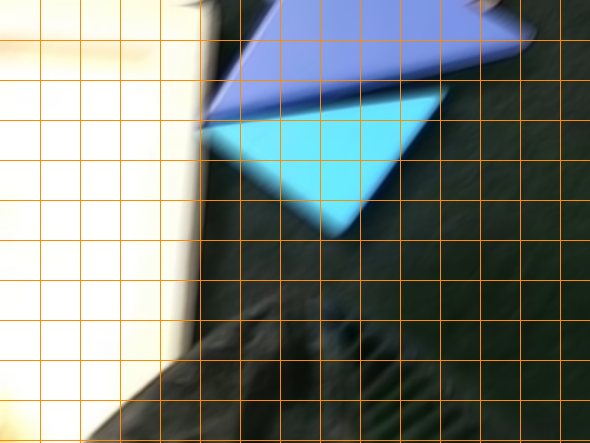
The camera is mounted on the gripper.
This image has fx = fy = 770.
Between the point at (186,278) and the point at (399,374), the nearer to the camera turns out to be the point at (399,374).
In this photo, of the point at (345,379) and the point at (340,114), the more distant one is the point at (340,114).
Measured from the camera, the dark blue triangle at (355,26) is 15.6 cm away.
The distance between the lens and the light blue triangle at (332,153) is 15.5 cm.
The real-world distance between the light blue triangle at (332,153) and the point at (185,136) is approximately 3.0 cm.
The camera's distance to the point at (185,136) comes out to 15.8 cm.
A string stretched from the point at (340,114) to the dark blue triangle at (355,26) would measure 1.8 cm.
